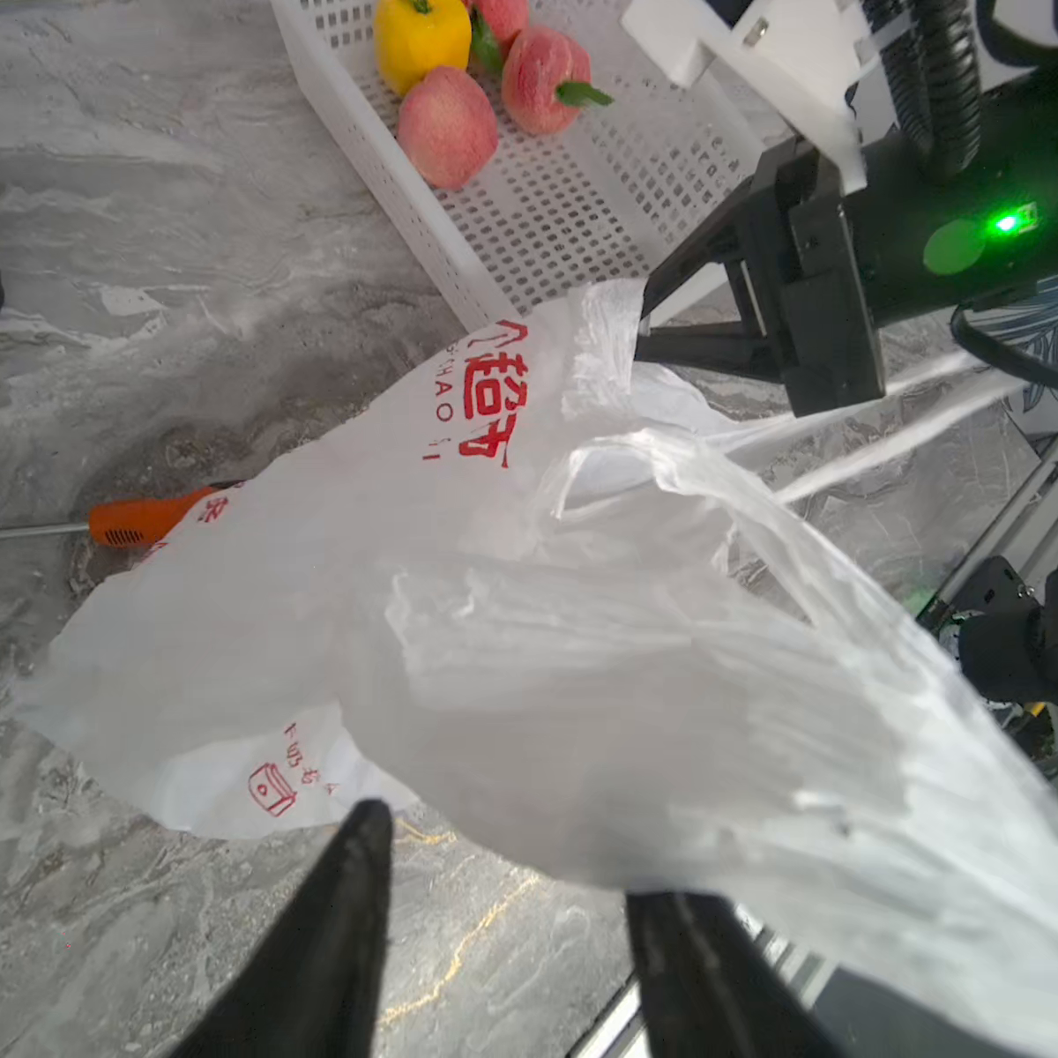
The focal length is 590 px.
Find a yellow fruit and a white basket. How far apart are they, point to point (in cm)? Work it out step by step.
Yellow fruit: at (413, 34), depth ≈ 41.7 cm
White basket: at (577, 207), depth ≈ 50.1 cm
Offset in the image plane ≈ 14.6 cm
Depth offset = 50.1 − 41.7 = 8.4 cm
Distance = √(offset in the image plane² + depth offset²) = √(14.6² + 8.4²) = 16.8 cm
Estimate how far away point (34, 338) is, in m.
0.344
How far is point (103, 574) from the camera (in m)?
0.323
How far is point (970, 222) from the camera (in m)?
0.178
